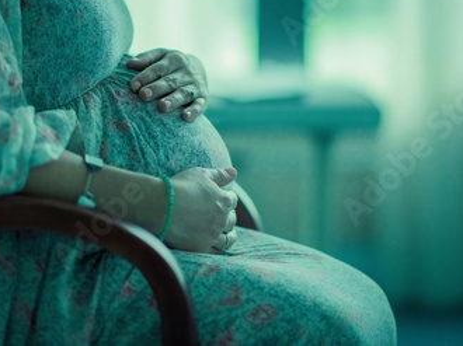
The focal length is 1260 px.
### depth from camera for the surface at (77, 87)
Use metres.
1.38 m.

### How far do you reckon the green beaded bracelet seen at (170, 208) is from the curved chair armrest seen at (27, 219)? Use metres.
0.16 m.

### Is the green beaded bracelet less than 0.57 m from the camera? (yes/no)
No.

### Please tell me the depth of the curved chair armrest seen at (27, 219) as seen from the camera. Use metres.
1.23 m.

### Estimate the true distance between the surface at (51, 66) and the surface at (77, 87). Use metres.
0.04 m.

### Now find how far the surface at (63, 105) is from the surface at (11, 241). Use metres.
0.17 m.

